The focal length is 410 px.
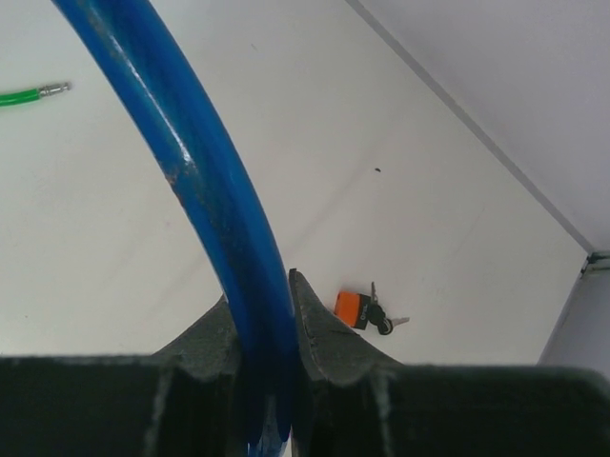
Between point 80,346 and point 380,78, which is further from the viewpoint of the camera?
point 380,78

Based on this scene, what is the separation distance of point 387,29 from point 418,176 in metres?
0.243

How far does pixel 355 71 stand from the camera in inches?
24.75

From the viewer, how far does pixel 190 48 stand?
53.2 cm

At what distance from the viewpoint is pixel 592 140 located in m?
0.625

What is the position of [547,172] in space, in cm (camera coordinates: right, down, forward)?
(40.5, -9.3, 71.3)

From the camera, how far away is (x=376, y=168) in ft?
2.021

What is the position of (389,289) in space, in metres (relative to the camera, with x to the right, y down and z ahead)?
(0.119, 0.087, 0.594)

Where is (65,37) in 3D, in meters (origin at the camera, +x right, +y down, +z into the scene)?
(-0.289, -0.231, 0.473)

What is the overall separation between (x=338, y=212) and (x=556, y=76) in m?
0.350

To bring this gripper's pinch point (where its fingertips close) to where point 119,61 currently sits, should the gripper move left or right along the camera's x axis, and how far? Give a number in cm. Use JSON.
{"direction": "left", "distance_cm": 1.9}

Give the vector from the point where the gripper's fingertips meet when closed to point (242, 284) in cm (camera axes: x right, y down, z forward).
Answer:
(-0.1, -0.6, -6.5)

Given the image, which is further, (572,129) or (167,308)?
(572,129)

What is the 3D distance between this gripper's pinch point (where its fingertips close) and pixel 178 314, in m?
0.367

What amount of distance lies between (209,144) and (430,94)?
2.208ft

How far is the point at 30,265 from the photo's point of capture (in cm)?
42.5

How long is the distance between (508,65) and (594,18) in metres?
0.114

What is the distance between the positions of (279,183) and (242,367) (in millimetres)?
480

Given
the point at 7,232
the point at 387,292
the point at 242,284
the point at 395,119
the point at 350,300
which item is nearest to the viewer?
the point at 242,284

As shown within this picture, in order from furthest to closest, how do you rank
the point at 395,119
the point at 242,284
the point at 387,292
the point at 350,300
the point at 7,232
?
1. the point at 395,119
2. the point at 387,292
3. the point at 350,300
4. the point at 7,232
5. the point at 242,284

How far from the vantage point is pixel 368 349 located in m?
0.081

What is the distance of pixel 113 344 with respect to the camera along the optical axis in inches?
17.60

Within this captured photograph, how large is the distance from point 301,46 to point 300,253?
0.996ft

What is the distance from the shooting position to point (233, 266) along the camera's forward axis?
8.2 cm

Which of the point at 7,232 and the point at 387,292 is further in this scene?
the point at 387,292

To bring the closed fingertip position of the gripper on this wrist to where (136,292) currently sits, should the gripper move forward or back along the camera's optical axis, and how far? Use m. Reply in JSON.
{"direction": "forward", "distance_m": 0.315}

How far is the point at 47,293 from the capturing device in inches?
16.85
